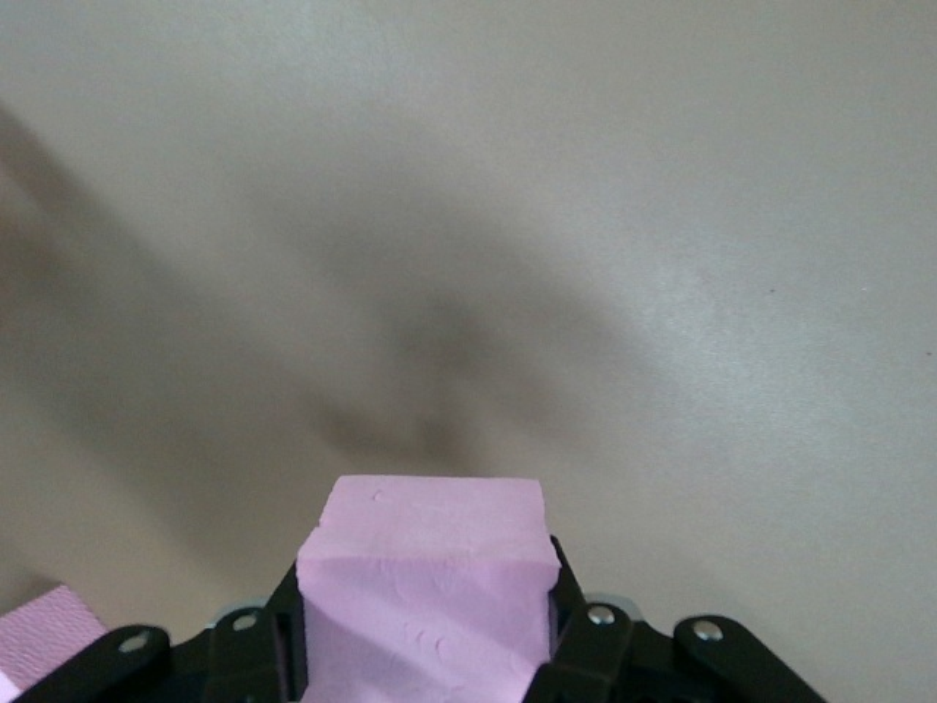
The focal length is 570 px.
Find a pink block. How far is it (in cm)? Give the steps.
Location: (428, 574)
Edges: (300, 589), (549, 589)
Apparent size = 549 - 300 = 249 px
True size ≈ 5.6 cm
Distance from the camera = focal length * true size / apparent size = 570 * 5.6 / 249 = 12.8 cm
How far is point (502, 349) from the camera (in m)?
0.297
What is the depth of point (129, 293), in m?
0.340
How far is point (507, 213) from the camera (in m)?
0.291
